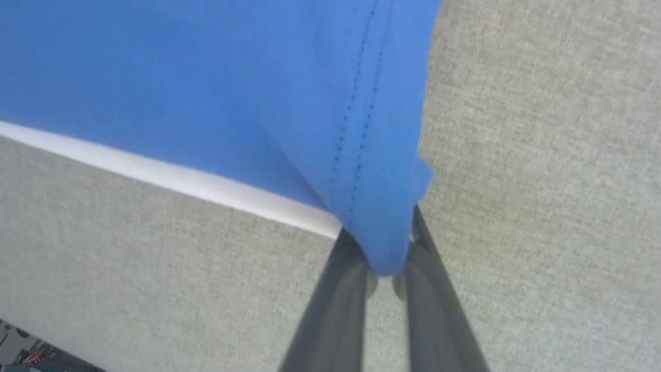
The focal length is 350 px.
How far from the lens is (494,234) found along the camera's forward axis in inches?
4.96

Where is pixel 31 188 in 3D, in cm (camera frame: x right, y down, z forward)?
(-14.0, 0.1, 17.7)

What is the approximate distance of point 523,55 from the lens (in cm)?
10.8

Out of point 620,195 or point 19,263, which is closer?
point 620,195

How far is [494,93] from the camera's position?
113 millimetres

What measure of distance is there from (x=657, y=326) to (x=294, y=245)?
147mm

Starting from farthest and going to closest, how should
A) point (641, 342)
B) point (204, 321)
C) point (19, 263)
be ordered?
point (19, 263), point (204, 321), point (641, 342)

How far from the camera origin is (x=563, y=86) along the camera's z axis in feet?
0.353

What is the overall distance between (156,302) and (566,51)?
204mm

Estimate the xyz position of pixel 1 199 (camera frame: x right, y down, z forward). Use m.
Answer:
(-0.161, 0.006, 0.185)

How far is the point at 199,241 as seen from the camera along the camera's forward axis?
0.160 m

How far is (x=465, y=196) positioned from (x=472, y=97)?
3.6cm

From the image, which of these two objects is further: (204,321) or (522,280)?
(204,321)

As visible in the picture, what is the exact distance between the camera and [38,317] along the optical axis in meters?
0.213

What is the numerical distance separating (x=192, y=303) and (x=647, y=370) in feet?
0.650

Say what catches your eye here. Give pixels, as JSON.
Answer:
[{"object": "garment", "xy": [155, 31]}]

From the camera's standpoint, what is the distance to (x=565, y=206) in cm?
11.7

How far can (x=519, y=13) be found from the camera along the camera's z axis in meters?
0.106
